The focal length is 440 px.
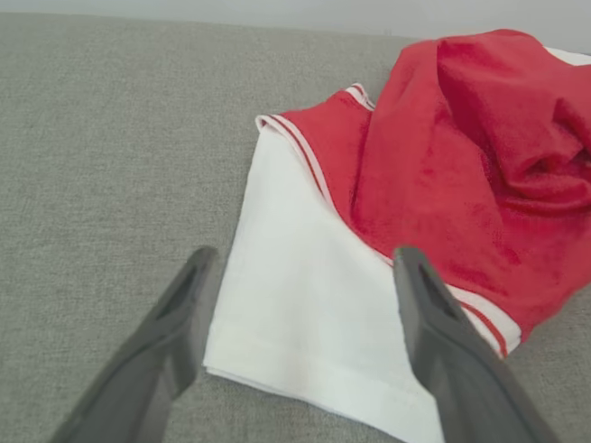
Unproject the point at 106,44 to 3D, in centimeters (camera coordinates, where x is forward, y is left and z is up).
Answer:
(32.6, 14.2, 13.2)

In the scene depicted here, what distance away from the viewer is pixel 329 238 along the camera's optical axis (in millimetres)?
192

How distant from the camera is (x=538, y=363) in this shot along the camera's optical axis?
19.8 cm

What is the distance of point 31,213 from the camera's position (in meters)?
0.215

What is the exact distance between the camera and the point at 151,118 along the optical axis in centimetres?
26.8

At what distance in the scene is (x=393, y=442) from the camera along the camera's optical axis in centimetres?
17.3

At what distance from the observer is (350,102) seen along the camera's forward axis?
267mm

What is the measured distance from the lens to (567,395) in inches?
7.55

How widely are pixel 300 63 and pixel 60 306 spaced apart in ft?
0.786

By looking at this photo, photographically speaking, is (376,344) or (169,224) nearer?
(376,344)

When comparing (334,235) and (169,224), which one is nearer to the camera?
(334,235)

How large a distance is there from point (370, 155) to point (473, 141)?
61 mm

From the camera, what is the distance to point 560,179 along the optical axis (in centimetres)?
23.5

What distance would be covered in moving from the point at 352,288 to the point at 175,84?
0.193 m

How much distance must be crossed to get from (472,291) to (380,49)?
0.260 meters

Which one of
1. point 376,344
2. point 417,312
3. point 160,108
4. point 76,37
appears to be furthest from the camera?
point 76,37

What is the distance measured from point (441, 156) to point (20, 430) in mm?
216

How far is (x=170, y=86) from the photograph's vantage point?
11.52 inches

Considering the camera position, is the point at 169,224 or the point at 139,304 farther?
the point at 169,224

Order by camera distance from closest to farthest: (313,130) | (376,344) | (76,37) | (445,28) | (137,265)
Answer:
1. (376,344)
2. (137,265)
3. (313,130)
4. (76,37)
5. (445,28)

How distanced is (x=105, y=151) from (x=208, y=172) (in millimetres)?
60

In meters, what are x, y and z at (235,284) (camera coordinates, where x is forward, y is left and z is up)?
(0.186, 0.026, -0.027)

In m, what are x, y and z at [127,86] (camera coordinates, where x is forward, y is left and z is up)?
(0.289, 0.111, 0.089)
